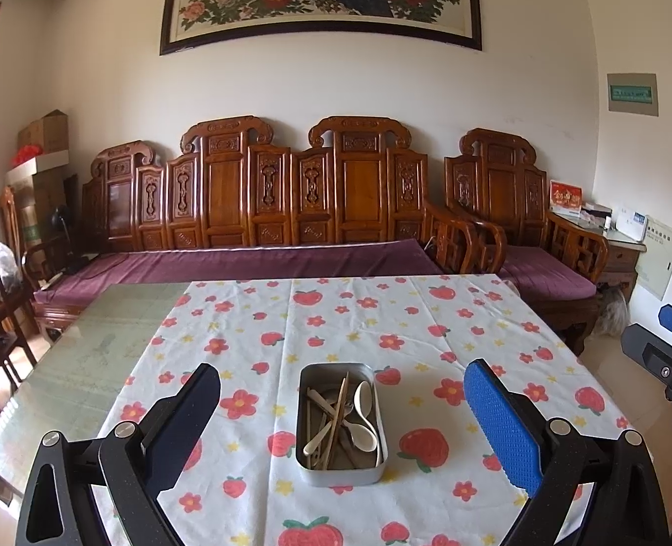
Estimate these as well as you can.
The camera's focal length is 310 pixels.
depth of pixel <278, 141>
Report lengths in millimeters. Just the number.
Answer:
1463
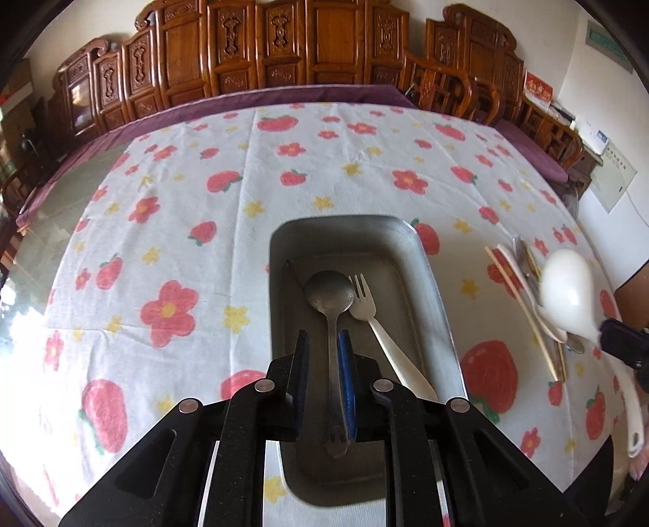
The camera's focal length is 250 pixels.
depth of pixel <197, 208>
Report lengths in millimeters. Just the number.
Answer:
282
